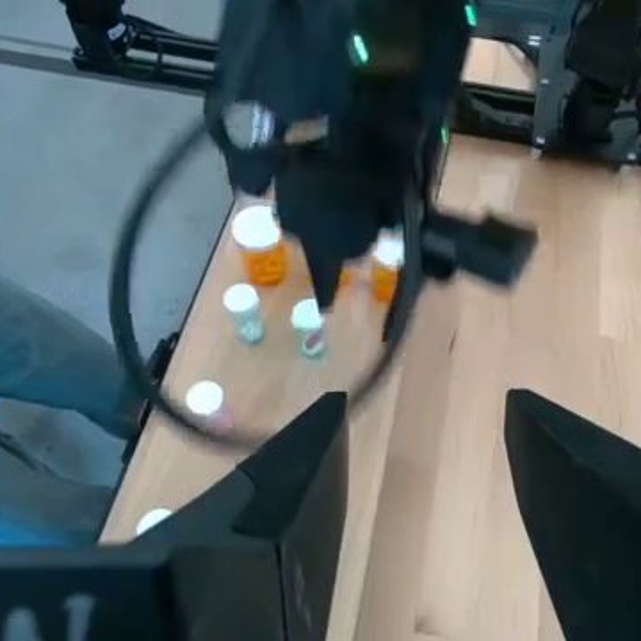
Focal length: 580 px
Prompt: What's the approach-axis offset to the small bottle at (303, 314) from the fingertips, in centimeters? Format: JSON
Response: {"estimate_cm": 33.1}

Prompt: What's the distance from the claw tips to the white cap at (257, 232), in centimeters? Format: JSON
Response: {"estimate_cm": 40.5}

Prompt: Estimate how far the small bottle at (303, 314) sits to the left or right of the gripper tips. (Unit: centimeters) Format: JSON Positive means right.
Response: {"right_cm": -7.1}

